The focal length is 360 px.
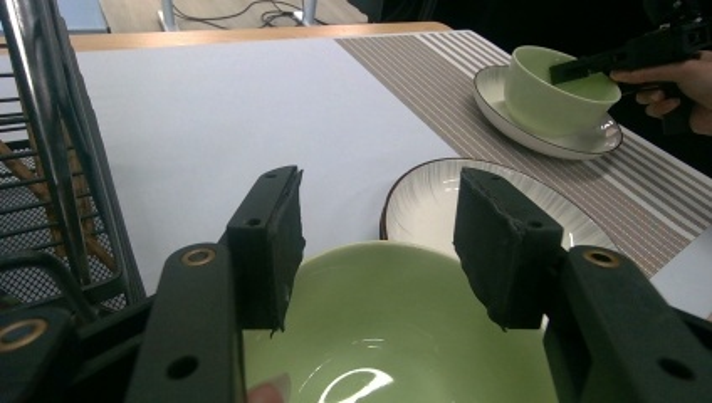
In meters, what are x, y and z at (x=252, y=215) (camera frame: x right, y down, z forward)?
(-0.023, 0.003, 0.081)

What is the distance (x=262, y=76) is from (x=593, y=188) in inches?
14.86

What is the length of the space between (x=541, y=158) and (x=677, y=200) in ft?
0.523

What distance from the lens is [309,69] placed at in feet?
1.429

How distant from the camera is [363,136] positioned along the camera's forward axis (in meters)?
0.362

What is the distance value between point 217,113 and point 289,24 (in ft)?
6.484

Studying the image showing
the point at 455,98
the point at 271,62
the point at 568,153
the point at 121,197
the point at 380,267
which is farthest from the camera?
the point at 455,98

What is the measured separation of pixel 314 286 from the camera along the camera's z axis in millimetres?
156

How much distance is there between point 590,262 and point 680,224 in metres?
0.422

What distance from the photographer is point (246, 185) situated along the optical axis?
0.933 ft

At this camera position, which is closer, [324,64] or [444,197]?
[444,197]

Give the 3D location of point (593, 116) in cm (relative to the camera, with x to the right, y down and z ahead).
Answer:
(25.2, -8.8, 38.0)

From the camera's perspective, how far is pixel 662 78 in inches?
14.74

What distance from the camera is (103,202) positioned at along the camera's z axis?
0.313 feet

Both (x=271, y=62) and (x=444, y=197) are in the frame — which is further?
(x=271, y=62)

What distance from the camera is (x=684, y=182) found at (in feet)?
1.428

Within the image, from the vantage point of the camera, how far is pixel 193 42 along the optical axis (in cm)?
43.4

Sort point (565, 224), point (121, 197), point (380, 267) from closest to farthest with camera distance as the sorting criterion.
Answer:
point (380, 267) → point (121, 197) → point (565, 224)

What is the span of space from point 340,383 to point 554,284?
0.133m

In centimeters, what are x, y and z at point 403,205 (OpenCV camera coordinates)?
(3.6, 0.4, 26.6)

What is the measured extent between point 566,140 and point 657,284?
179 mm

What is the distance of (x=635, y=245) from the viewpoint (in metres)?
0.333

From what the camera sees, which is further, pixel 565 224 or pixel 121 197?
pixel 565 224
